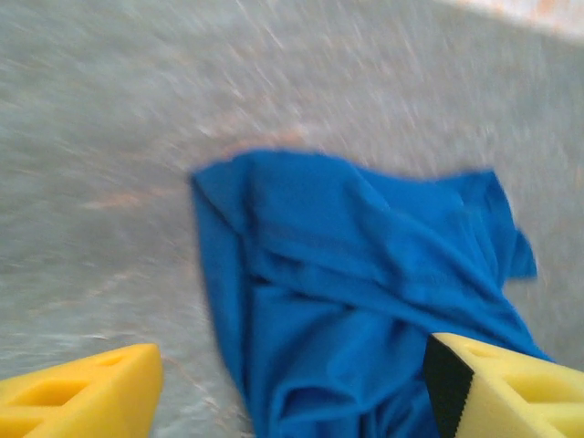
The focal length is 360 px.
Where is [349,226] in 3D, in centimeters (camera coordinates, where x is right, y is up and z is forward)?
(4.3, -0.5, 24.8)

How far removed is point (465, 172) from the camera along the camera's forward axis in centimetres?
36.6

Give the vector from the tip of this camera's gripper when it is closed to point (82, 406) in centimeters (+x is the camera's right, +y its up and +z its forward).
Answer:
(-3.7, 0.2, -3.1)

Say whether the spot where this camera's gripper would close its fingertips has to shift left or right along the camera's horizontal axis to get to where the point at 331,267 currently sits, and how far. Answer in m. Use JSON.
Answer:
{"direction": "right", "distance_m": 0.028}

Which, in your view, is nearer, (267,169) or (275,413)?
(275,413)

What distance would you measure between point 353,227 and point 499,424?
7.41 inches

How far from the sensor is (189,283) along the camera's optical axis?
22.7 centimetres

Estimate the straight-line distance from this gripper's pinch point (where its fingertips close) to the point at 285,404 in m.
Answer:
0.142

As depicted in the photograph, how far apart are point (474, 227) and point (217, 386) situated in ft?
0.803

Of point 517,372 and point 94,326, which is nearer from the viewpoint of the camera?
point 517,372

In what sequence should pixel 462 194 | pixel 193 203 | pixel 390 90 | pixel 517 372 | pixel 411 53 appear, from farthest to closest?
pixel 411 53 → pixel 390 90 → pixel 462 194 → pixel 193 203 → pixel 517 372

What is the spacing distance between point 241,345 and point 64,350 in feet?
0.317

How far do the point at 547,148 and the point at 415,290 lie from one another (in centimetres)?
33.4

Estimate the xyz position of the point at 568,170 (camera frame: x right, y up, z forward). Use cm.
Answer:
(35.1, 6.2, 44.4)

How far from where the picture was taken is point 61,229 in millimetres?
211

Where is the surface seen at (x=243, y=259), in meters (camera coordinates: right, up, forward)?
(-0.030, -0.027, 0.241)

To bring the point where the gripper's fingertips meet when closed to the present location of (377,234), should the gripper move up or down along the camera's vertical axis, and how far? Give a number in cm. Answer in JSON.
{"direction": "up", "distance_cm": 2.5}

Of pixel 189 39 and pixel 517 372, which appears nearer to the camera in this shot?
pixel 517 372

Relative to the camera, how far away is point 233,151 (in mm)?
275

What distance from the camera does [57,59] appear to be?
0.249 metres

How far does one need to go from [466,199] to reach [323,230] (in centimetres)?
17.3

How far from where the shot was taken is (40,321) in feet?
0.627

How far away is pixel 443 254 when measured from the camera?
0.262m

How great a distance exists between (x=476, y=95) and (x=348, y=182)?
0.283 m

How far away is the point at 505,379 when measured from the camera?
0.225 ft

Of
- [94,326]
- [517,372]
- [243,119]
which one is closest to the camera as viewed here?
[517,372]

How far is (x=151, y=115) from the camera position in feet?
0.854
